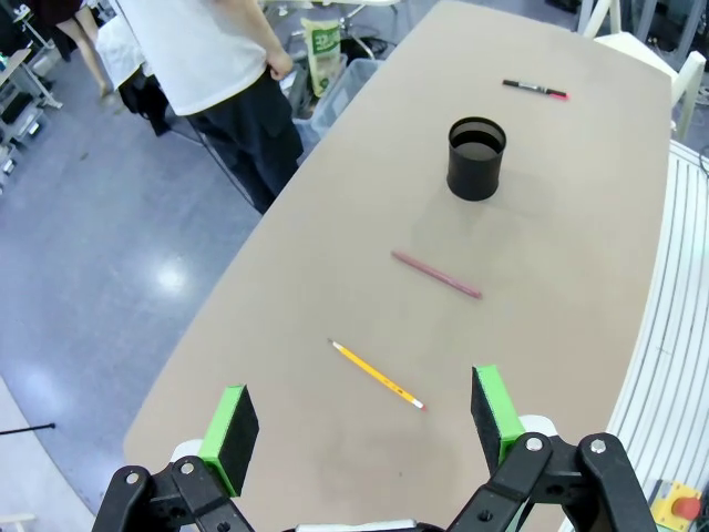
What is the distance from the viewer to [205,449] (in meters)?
0.102

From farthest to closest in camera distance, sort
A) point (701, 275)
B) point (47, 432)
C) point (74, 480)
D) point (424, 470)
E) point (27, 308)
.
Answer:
1. point (27, 308)
2. point (47, 432)
3. point (74, 480)
4. point (701, 275)
5. point (424, 470)

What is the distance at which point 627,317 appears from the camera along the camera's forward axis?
0.478m

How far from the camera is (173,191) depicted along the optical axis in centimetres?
203.5

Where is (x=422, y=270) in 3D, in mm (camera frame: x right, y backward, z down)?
(93, -564, -3)

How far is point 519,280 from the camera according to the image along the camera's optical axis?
532mm

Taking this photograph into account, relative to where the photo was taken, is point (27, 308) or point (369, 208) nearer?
point (369, 208)

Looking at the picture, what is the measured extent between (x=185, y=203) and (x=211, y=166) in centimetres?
24.9

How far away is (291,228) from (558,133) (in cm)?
49.2

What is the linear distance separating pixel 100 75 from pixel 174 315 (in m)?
2.409

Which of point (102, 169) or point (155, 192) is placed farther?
point (102, 169)

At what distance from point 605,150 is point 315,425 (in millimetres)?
649

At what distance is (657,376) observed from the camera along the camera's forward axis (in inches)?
21.59

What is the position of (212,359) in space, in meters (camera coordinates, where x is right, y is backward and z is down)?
(-0.216, -0.565, 0.129)

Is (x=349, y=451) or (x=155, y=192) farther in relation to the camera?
(x=155, y=192)

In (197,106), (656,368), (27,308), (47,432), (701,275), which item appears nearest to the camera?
(656,368)

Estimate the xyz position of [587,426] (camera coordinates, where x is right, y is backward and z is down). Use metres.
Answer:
(0.299, -0.435, 0.198)

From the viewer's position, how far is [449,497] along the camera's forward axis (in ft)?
1.430

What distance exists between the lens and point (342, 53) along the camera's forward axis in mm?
2016

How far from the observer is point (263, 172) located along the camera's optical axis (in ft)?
4.276

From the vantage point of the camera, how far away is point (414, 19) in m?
2.271

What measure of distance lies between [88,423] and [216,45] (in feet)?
5.891

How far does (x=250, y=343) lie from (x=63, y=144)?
321.1 centimetres
